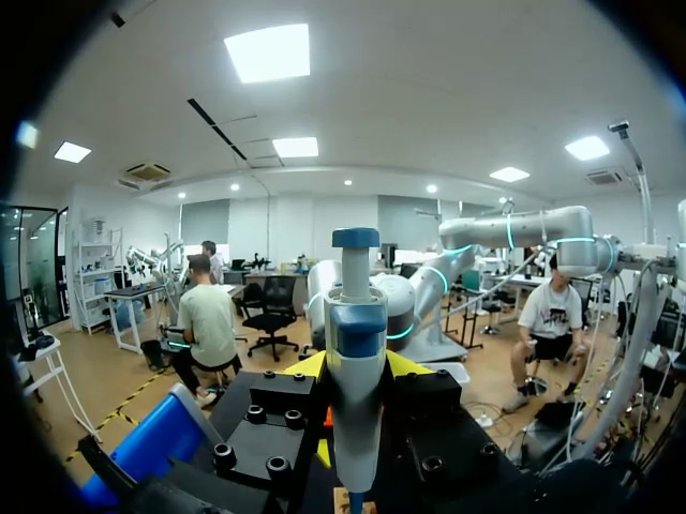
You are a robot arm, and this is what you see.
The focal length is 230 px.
* **farther from camera (the point at (447, 359) vs the point at (244, 176)):** The point at (244, 176)
* **farther from camera (the point at (376, 184) vs the point at (381, 135)):** The point at (376, 184)
* **farther from camera (the point at (366, 133) vs the point at (490, 326)):** The point at (490, 326)
* **the point at (447, 359) → the point at (532, 169) length:** 3.50 m
